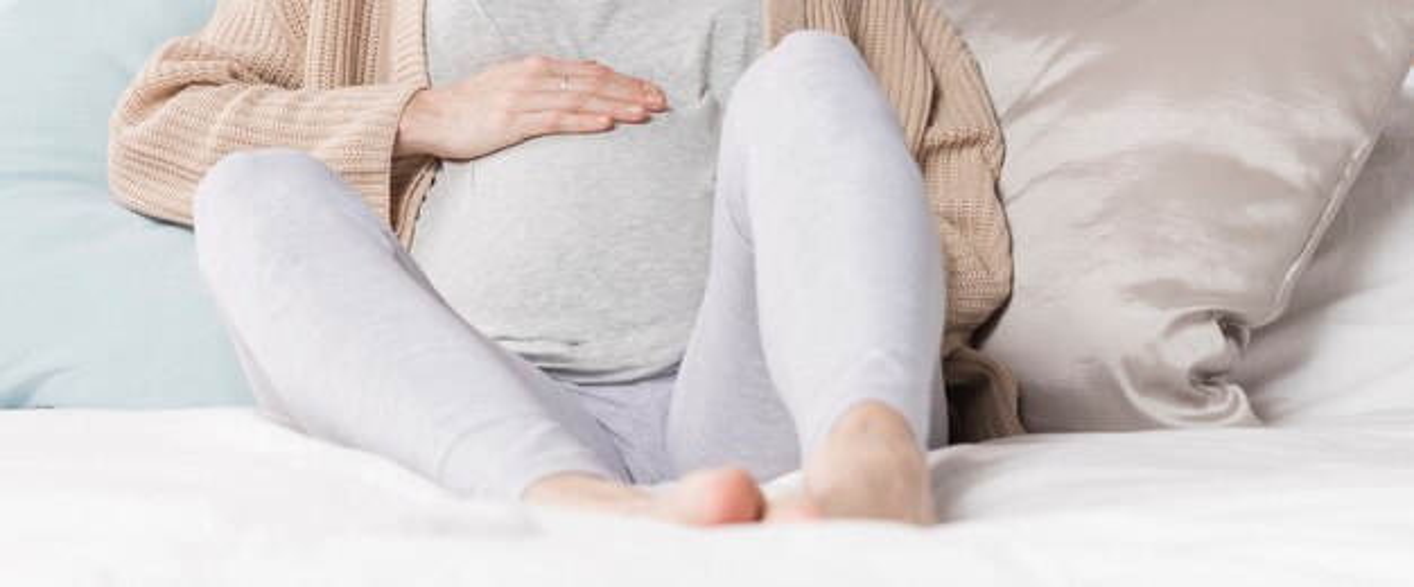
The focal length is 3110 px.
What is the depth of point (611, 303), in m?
2.184
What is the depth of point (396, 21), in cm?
247.3
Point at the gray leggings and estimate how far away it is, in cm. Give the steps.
Location: (746, 344)
Opposite edges: (238, 351), (936, 269)
Size in the image = √((936 - 238)² + (351 - 269)²) = 703 px
Real size ≈ 42.0 cm
Distance from the camera = focal length × real size / size in the image = 3110 × 42.0 / 703 = 185.8 cm
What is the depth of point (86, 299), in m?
2.446
